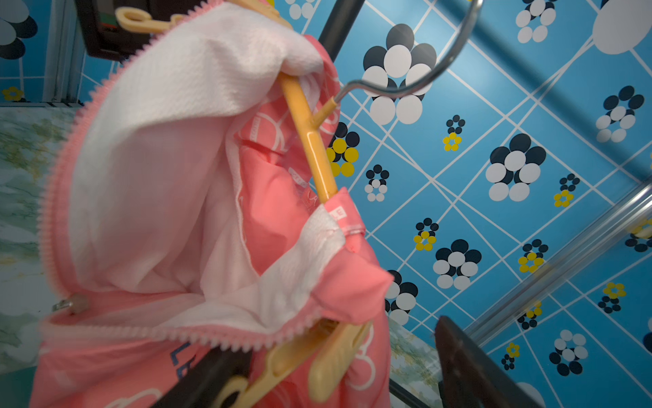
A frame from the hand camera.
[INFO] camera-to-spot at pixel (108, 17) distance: 115 mm
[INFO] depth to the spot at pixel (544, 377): 467 mm
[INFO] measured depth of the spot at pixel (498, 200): 527 mm
